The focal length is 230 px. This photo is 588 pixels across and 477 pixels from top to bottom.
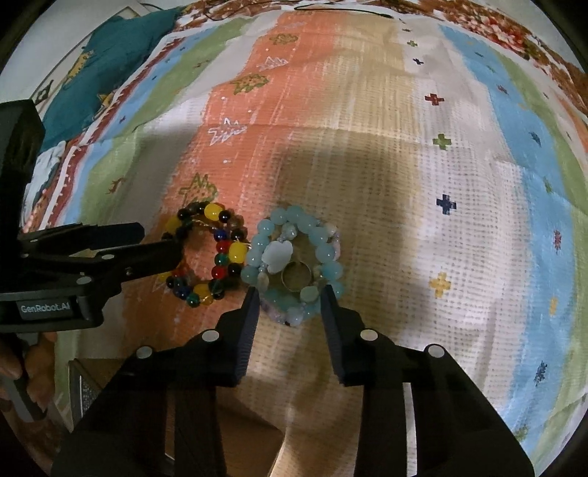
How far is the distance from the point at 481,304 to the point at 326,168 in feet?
0.48

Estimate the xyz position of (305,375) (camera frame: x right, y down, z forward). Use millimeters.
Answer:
(7, 80, 117)

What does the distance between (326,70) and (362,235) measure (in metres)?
0.19

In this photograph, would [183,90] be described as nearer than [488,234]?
No

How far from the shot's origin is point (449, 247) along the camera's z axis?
123 mm

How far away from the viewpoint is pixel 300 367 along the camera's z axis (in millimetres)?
120

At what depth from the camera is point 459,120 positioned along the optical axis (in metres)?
0.14

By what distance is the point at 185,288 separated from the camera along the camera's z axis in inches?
5.43

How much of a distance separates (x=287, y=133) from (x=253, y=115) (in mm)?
48

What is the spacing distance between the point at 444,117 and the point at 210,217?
0.22 metres

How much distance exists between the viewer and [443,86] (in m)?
0.16

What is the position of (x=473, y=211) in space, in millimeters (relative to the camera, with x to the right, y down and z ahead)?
(129, -21, 124)

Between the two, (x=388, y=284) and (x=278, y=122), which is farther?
(x=278, y=122)

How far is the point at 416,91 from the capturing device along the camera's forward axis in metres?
0.16

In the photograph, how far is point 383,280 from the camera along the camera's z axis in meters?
0.13

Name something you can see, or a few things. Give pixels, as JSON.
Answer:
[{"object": "small metal ring", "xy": [296, 280]}, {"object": "teal cloth", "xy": [110, 70]}, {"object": "pale blue bead bracelet", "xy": [294, 257]}]

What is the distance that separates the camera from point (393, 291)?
12.3cm
